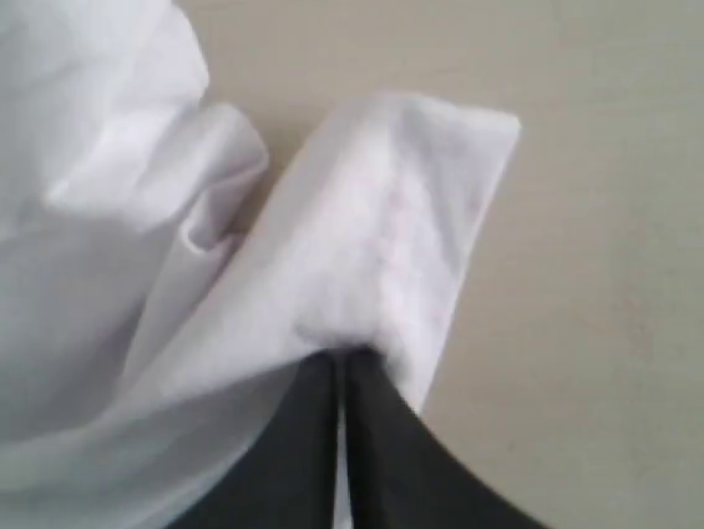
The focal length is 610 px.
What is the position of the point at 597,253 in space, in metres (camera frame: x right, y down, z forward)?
(0.048, -0.002, 0.121)

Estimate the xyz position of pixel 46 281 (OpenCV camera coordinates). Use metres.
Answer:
(-0.059, 0.003, 0.120)

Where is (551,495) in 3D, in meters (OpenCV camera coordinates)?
(0.041, 0.047, 0.130)

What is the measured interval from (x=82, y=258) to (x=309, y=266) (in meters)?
0.045

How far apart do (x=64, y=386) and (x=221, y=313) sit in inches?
1.49

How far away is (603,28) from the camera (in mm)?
114

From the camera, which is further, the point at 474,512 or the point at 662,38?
the point at 662,38

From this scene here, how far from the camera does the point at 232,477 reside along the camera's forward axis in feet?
0.251

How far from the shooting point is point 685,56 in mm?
115

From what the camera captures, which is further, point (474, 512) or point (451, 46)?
point (451, 46)

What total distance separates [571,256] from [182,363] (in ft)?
0.252

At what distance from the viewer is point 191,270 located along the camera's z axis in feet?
0.386

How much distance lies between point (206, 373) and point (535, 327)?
2.53 inches

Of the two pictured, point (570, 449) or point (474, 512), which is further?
point (570, 449)

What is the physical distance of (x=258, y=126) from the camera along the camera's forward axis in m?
0.118

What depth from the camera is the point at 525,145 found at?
0.386ft

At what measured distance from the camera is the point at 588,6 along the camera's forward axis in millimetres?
113

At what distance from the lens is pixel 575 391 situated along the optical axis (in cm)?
12.6

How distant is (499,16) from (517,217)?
3.8 cm

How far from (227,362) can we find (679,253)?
0.089 metres

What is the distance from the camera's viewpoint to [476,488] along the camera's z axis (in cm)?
7.4
